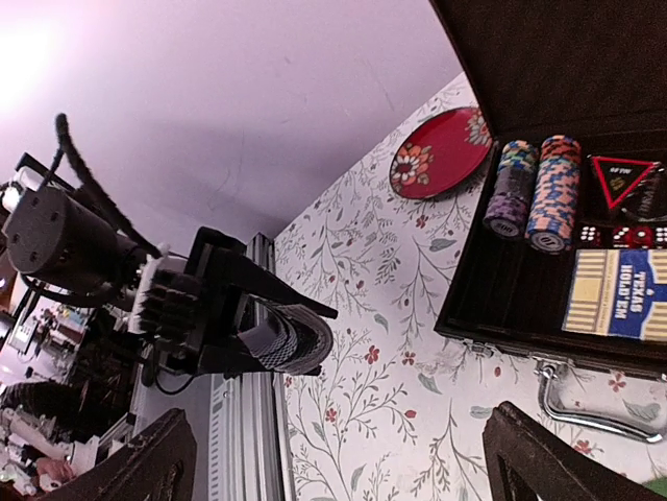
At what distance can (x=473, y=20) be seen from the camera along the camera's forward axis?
26.5 cm

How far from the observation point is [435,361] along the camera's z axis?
294 millimetres

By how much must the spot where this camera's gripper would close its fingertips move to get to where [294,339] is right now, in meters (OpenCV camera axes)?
(-0.024, -0.002, 0.096)

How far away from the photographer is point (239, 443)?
40.9 cm

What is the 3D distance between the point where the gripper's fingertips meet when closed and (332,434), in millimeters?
266

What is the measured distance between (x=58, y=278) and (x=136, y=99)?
0.488m

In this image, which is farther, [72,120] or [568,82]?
[72,120]

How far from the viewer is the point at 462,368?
10.70 inches

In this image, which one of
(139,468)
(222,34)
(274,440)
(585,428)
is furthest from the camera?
(222,34)

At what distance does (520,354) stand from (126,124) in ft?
2.222

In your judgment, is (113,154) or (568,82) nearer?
(568,82)

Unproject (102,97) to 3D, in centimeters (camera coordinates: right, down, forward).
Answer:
(-41.7, -26.9, 50.2)

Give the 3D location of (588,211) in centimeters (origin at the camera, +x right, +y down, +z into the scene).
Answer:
(20.4, -3.0, 23.6)

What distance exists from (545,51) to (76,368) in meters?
3.740

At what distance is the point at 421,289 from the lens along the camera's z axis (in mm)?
352

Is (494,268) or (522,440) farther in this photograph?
(494,268)

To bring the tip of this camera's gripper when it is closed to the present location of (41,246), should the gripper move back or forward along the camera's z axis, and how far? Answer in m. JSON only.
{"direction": "forward", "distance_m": 0.063}

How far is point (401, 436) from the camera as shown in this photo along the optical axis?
0.273m

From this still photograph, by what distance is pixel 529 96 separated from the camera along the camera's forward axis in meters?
0.281

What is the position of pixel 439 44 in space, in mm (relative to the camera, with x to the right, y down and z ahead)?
(187, -367, 549)

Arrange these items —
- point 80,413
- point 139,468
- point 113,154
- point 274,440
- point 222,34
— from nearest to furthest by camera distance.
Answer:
1. point 139,468
2. point 274,440
3. point 222,34
4. point 113,154
5. point 80,413

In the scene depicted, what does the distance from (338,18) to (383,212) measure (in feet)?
1.112

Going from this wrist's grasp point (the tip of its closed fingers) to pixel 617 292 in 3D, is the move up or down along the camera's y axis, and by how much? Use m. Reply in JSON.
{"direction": "up", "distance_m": 0.023}

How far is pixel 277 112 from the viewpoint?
1.936 ft

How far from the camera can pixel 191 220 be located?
0.690 m

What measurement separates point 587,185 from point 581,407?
17.9cm

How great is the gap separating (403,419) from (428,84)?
1.838 ft
